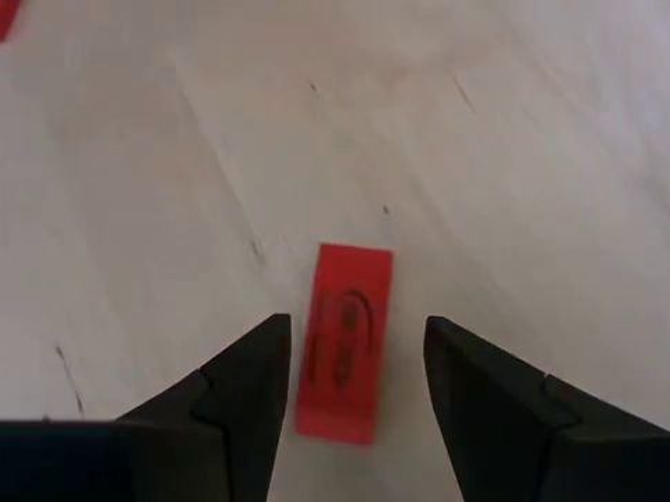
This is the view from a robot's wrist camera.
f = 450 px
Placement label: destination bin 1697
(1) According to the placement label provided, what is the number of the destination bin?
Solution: Bin 1697
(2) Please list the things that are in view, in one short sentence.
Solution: In view are two black gripper fingers, a red rectangular block with dark markings, part of another red object at the upper left, and a pale, marked surface.
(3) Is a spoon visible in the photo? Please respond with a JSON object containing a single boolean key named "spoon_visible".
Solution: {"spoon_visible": false}
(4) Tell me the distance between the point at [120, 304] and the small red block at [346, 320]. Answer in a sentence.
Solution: Taking depth into account, the point at [120, 304] and the small red block at [346, 320] are 6.8 centimeters apart.
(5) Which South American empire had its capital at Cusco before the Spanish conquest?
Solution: The Inca Empire
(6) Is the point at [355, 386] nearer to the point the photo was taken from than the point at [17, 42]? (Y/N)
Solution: Y
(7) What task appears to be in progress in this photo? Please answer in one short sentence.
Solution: A gripper appears to be positioned to pick up a red rectangular block.
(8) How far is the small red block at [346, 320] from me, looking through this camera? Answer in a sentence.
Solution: In this image, the depth of the small red block at [346, 320] is roughly 11.8 centimeters.
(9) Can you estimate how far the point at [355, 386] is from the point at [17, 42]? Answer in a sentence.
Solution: As the crow flies, the point at [17, 42] to the point at [355, 386] is 17.6 centimeters.
